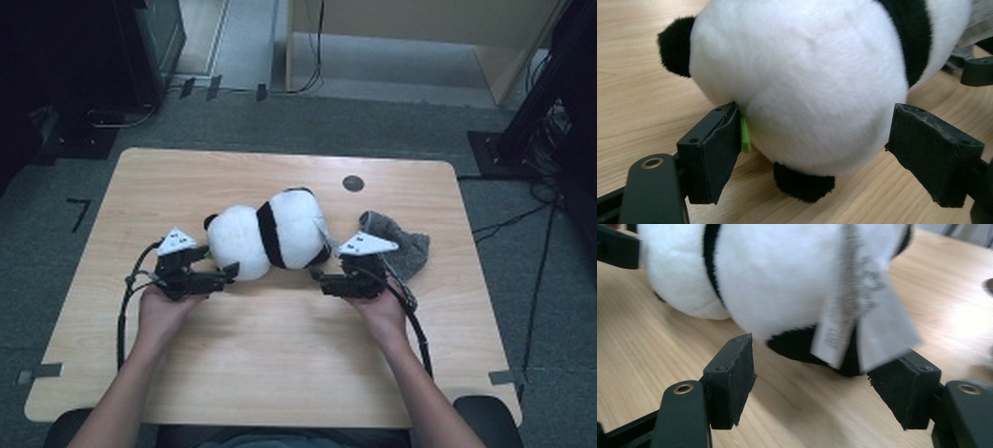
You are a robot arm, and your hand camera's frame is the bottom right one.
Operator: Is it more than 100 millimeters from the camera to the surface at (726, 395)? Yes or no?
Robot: no
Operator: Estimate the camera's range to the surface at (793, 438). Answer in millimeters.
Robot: 141 millimeters from the camera.
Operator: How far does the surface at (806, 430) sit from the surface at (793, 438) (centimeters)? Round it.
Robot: approx 1 centimeter
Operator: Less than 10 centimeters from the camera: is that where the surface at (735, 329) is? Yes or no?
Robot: no
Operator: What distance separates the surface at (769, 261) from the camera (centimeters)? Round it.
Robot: Around 10 centimeters.
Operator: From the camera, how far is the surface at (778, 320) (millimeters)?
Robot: Roughly 116 millimeters from the viewpoint.
